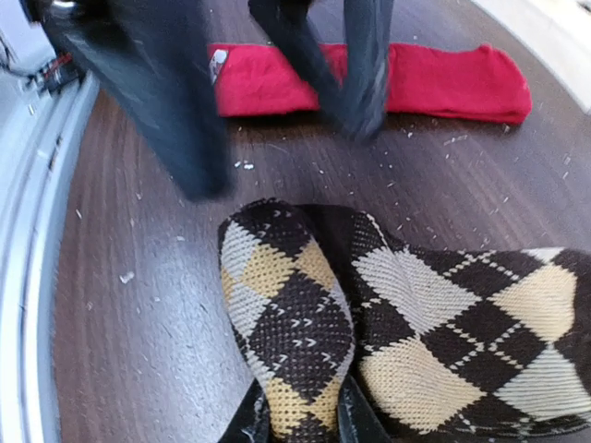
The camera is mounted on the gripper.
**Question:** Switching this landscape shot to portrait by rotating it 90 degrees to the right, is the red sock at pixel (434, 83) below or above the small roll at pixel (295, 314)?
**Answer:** below

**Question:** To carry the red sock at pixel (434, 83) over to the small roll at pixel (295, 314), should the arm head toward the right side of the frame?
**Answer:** no

